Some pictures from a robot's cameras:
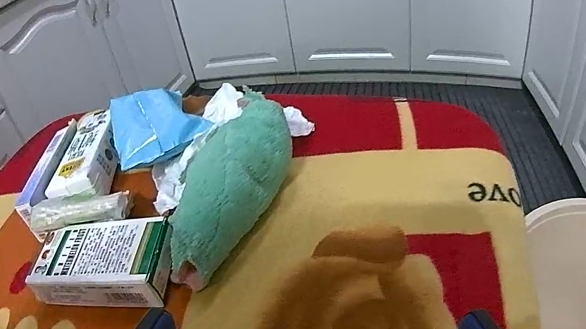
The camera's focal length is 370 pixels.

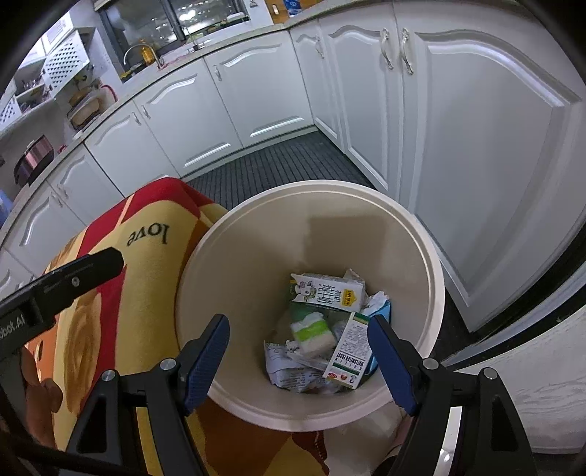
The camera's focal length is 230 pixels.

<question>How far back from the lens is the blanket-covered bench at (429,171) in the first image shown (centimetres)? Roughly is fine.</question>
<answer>26 cm</answer>
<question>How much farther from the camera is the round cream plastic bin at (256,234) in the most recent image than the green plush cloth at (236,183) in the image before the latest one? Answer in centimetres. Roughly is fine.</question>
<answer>9 cm</answer>
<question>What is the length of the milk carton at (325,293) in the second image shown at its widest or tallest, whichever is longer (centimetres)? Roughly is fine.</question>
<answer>12 cm</answer>
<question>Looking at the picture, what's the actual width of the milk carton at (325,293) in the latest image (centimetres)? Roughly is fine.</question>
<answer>5 cm</answer>
